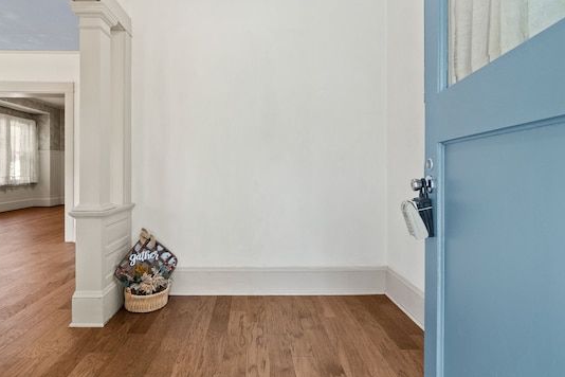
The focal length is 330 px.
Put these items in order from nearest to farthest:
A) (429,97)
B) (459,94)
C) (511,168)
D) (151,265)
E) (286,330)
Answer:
(511,168) → (459,94) → (429,97) → (286,330) → (151,265)

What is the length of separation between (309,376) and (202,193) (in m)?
1.39

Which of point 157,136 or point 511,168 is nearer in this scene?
point 511,168

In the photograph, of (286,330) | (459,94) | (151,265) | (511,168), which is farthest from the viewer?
(151,265)

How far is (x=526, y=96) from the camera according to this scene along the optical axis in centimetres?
65

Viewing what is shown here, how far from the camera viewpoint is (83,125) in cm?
191

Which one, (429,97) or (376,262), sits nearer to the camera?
(429,97)

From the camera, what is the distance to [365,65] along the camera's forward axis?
2.46m

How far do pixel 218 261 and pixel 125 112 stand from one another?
49.1 inches

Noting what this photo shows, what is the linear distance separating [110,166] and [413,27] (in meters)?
2.17

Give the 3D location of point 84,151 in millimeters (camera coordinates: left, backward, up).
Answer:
(1189, -1903, 218)

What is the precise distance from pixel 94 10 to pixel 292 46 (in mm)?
1308

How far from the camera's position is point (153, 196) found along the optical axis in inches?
93.8

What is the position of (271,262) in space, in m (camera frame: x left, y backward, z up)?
(0.09, -2.47, -0.54)

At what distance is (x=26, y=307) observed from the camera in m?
2.14

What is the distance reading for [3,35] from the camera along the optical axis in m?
3.47

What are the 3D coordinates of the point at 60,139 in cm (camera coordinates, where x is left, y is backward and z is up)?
(592, -842, 131)

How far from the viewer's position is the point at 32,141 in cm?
788

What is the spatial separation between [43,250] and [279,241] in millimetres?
2980

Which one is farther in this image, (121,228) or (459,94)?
(121,228)

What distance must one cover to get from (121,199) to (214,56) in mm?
1224

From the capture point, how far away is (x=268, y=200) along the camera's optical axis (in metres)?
2.45

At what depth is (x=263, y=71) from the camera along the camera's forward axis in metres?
2.40
